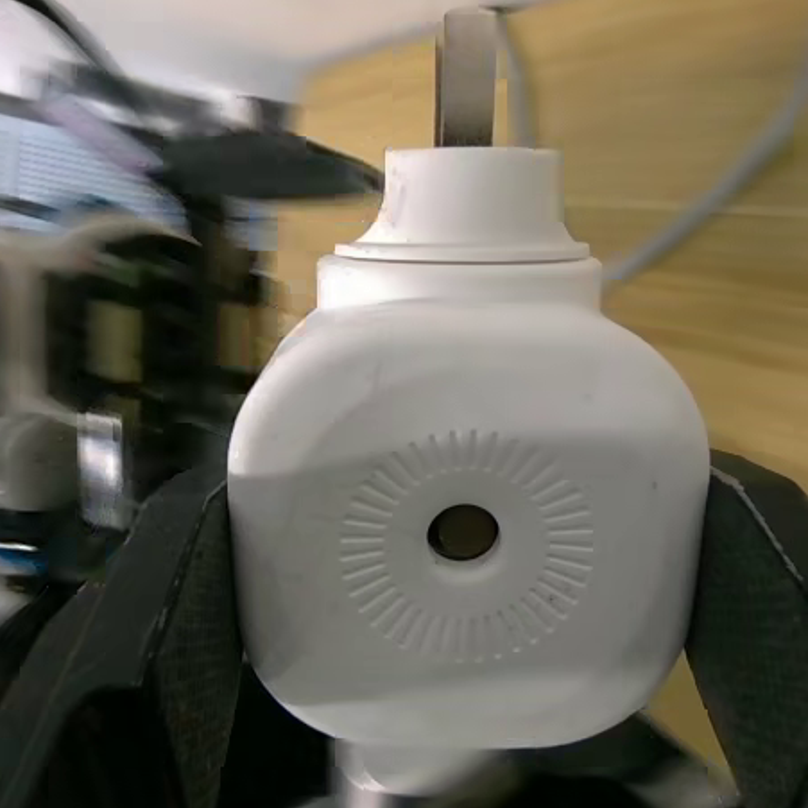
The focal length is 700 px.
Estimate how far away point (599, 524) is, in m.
0.08
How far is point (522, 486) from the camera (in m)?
0.08
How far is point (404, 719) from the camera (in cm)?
8.6
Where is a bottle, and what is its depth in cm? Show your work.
Position in the image: (470, 464)
Opposite edges: (468, 147), (468, 747)
Size in the image = 747 - 147 = 600 px
Actual size ~ 7.2 cm
Depth = focal length * actual size / size in the image = 700 * 7.2 / 600 = 8.4 cm
